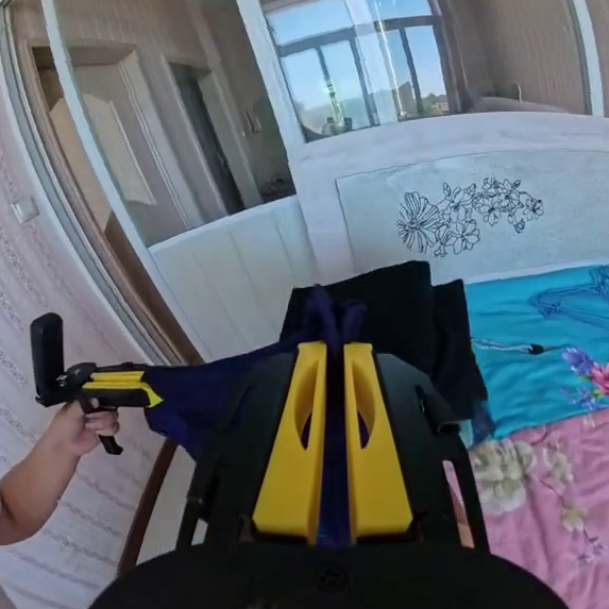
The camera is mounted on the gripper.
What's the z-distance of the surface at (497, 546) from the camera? ~287 mm
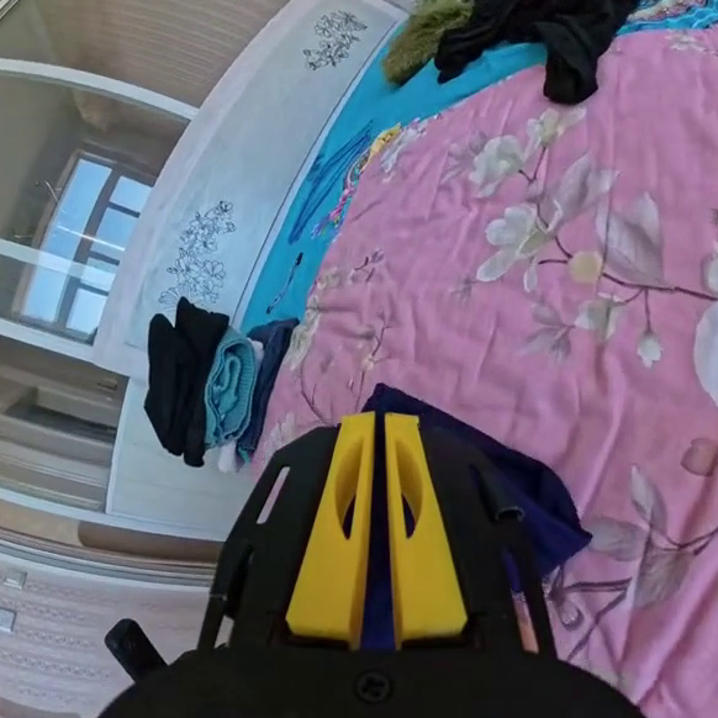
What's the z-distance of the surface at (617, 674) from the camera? ~105 mm
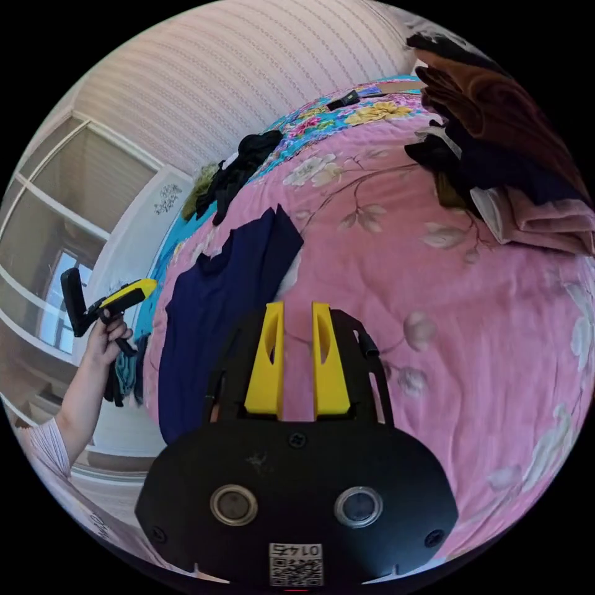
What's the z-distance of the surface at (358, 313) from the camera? ~159 mm
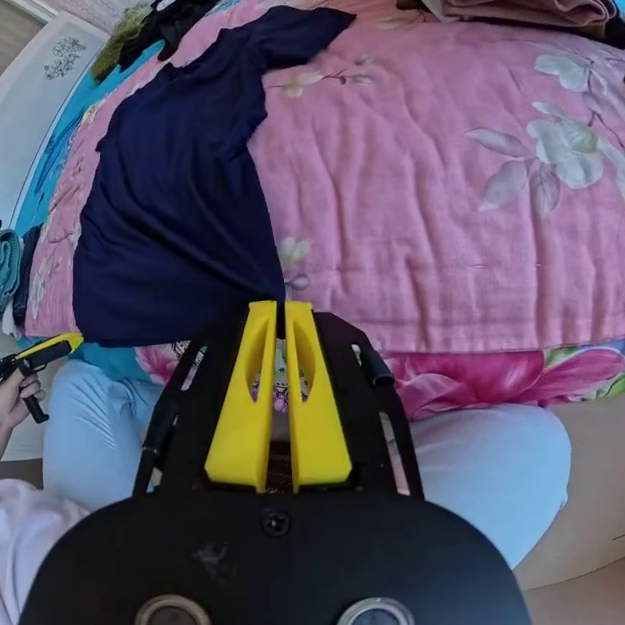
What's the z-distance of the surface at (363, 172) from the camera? ~218 mm
